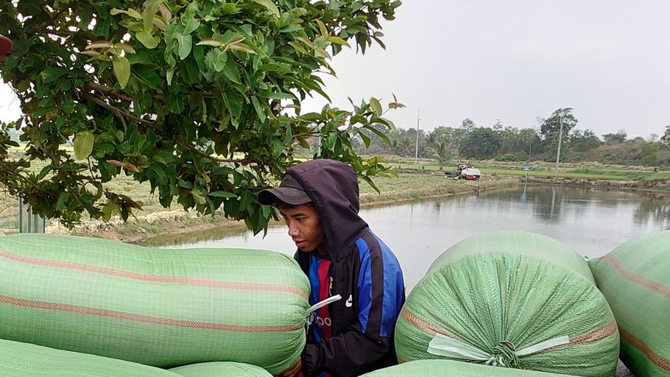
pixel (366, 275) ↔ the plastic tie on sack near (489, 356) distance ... 1.7 ft
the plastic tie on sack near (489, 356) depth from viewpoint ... 6.0 ft
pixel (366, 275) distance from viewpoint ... 7.3 ft
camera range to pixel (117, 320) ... 6.0 ft
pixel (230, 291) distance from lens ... 6.2 ft
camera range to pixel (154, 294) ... 6.1 ft
